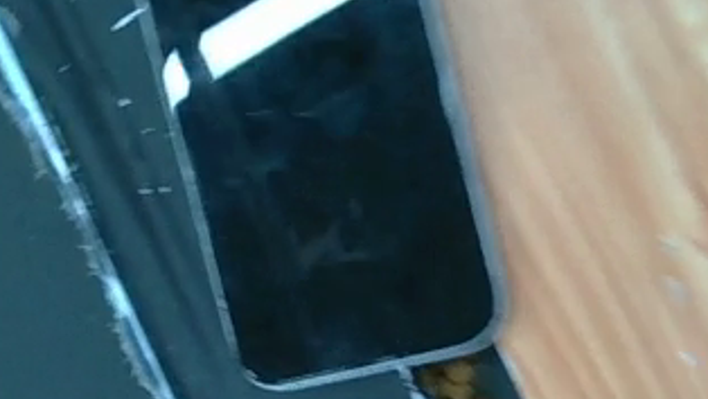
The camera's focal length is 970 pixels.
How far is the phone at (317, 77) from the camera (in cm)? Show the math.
Actual size ≈ 7.1 cm
Opposite edges: (172, 115), (442, 45)
Size in pixels = √((442 − 172)² + (115 − 45)²) = 279 px
Depth = focal length × actual size ÷ size in pixels = 970 × 7.1 ÷ 279 = 24.7 cm
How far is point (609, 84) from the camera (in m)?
0.23
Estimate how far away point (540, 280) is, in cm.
23.9
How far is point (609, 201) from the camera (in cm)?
23.2
